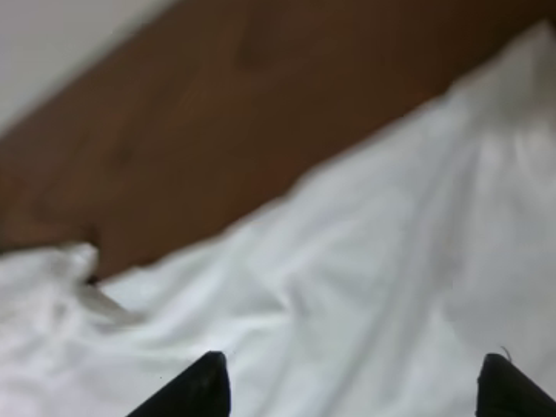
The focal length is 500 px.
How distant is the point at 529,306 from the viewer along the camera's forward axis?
0.223 metres

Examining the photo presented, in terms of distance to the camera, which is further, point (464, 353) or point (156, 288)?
point (156, 288)

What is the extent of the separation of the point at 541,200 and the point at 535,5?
10.4 cm

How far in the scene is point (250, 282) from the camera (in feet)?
1.059

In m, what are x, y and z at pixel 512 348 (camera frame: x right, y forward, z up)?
(0.112, 0.225, -0.067)

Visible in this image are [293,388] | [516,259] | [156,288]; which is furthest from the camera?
[156,288]

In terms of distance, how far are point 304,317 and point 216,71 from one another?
188 mm

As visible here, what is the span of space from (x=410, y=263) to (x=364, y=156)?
0.227 ft

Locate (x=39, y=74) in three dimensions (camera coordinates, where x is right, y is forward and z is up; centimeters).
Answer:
(-20.4, 46.8, 11.6)

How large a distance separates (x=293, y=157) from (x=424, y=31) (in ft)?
0.357

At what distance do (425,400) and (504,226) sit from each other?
9.7 cm

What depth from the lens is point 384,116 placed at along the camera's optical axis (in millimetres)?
285

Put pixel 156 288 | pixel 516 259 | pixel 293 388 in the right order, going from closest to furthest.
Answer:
pixel 516 259 < pixel 293 388 < pixel 156 288

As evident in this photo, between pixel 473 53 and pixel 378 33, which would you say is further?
pixel 378 33

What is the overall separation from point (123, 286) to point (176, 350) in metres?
0.071

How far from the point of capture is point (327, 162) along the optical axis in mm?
302

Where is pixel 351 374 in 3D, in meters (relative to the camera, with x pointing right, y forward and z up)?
(0.041, 0.272, -0.092)

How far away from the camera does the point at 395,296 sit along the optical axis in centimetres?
26.4

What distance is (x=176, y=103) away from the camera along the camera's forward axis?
0.389 meters

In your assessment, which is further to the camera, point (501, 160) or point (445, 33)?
point (445, 33)

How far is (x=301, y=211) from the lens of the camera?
308 mm

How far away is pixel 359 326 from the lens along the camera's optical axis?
273 millimetres

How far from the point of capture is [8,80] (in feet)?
1.539
